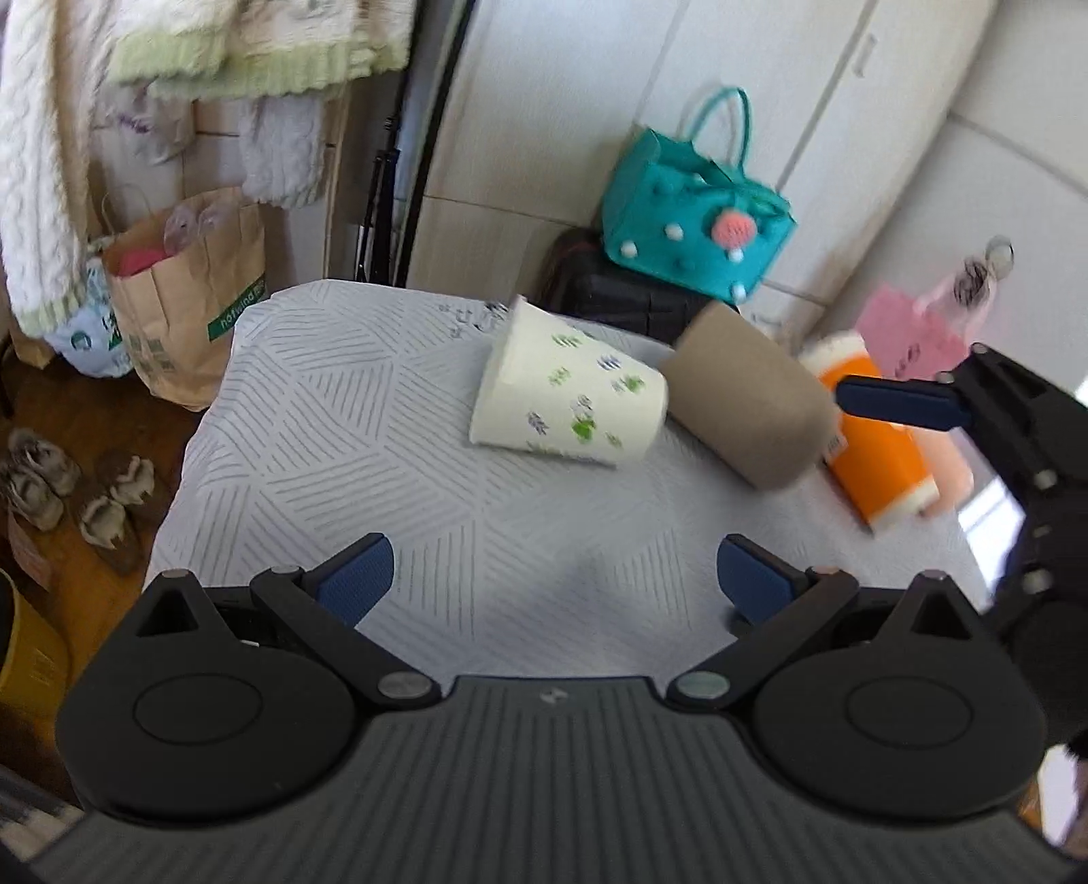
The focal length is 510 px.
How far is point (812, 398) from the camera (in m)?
0.25
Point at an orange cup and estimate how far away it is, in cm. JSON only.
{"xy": [874, 458], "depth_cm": 28.9}
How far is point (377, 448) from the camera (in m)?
0.22
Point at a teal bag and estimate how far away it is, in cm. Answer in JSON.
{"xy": [685, 219], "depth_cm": 72.3}
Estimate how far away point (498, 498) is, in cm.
22.8
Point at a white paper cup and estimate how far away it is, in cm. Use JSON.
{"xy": [557, 391], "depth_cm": 21.2}
